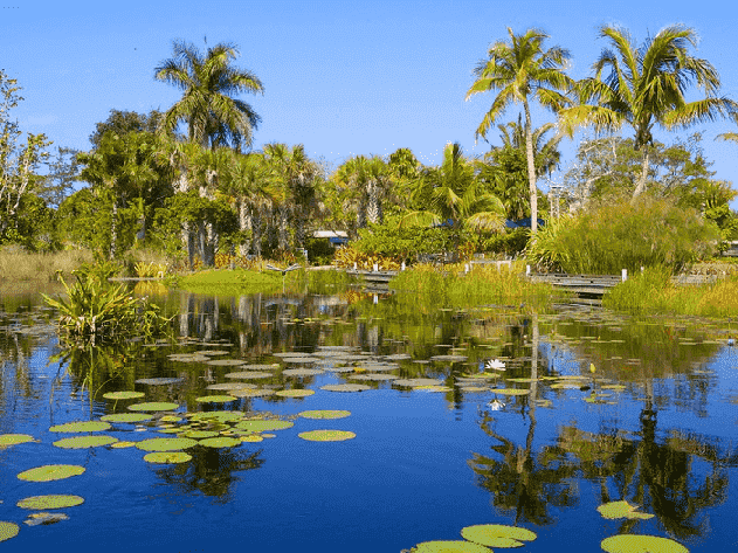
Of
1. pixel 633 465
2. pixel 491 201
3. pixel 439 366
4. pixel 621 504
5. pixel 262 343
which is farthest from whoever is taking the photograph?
pixel 491 201

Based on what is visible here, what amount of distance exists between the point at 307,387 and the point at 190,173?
3835cm

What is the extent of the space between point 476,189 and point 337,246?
17.3 m

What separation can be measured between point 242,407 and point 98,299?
6.95 metres

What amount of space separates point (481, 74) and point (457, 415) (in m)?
31.0

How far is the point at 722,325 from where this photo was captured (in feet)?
50.3

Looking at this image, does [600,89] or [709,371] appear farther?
[600,89]

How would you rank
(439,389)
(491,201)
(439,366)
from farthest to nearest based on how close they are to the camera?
(491,201) → (439,366) → (439,389)

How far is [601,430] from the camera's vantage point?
21.3 ft

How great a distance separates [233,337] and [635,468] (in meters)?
9.36

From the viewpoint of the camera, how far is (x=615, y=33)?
112 feet

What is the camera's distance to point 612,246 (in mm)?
23433

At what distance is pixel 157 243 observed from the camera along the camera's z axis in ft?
155

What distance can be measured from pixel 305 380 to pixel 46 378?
9.61 ft

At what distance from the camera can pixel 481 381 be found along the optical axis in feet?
29.0

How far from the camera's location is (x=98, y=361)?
10.6m

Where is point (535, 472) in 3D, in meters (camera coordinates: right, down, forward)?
(1.08, 1.28, 5.30)

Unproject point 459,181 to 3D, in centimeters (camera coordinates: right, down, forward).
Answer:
(476, -500, 4297)

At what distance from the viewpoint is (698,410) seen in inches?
289

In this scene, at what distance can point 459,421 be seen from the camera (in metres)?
6.94

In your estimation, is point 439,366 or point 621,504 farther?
point 439,366

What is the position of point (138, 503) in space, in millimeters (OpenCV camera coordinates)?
(-1326, 1306, 4711)

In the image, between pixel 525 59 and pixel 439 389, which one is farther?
pixel 525 59
